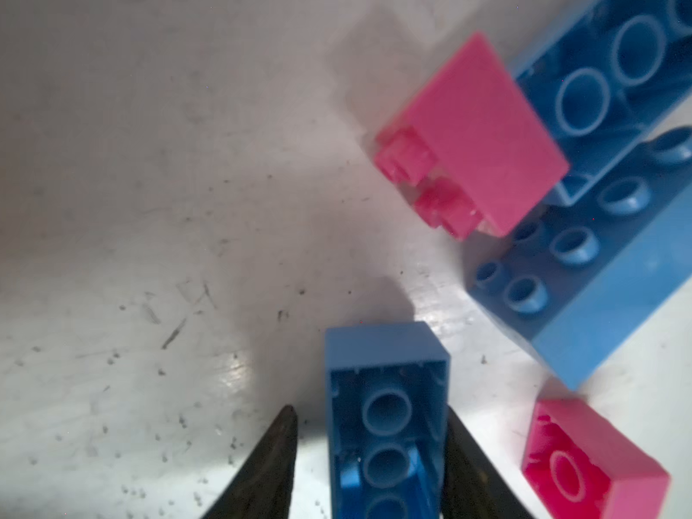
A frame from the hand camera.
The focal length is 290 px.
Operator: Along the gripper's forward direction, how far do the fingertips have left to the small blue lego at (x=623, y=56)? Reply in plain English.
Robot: I'd say 0.7 in.
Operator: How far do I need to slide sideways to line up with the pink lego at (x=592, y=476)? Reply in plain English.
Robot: That's 2.7 in right.
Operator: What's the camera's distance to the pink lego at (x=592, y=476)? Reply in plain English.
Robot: Close to 3.5 in.
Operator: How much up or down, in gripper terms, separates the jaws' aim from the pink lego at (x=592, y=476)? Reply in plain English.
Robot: I'd say 0.4 in down.
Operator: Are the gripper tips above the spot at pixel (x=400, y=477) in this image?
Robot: Yes.
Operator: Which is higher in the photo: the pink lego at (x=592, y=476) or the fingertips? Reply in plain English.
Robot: In the photo, the fingertips appear higher than the pink lego at (x=592, y=476).
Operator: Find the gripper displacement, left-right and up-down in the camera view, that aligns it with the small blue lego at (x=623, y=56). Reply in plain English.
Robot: About 2.4 in right and 3.8 in up.
